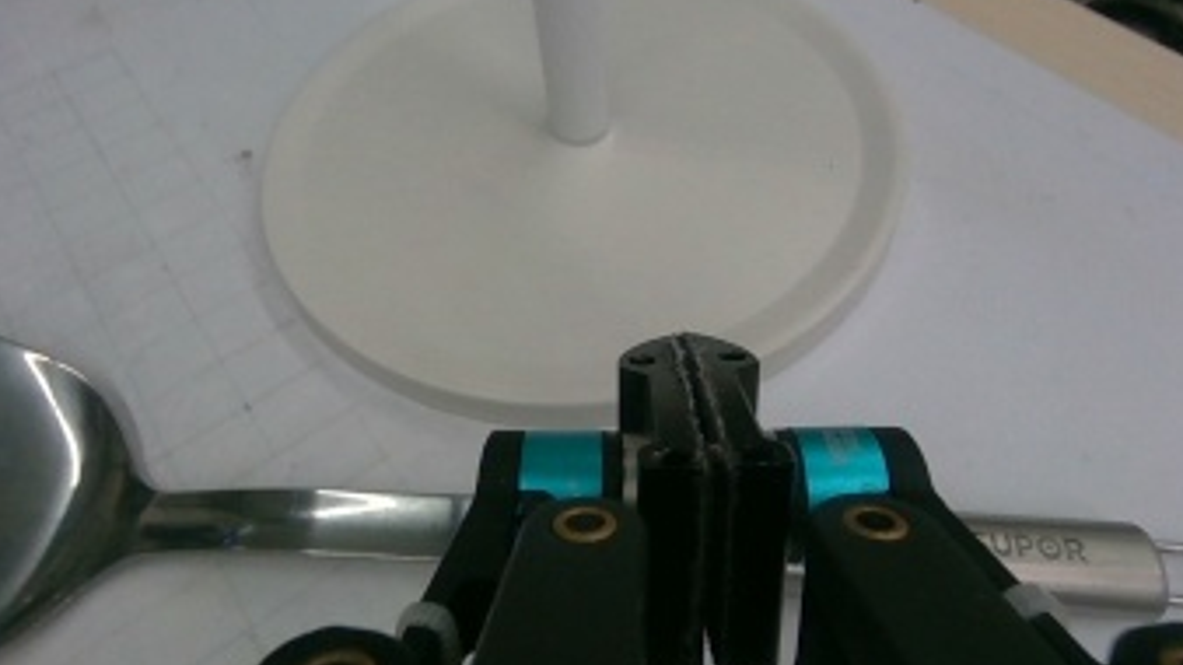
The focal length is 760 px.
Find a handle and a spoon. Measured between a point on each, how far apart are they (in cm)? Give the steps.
Handle: pixel (320, 523), depth ≈ 18.8 cm
Spoon: pixel (12, 505), depth ≈ 18.6 cm
Gap across the image ≈ 7.6 cm
Depth gap = 18.8 - 18.6 = 0.2 cm
Total distance = sqrt(gap across the image^2 + depth gap^2) = sqrt(7.6^2 + 0.2^2) = 7.6 cm
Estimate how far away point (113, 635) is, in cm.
18.2
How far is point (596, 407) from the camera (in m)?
0.20
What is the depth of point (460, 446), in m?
0.20
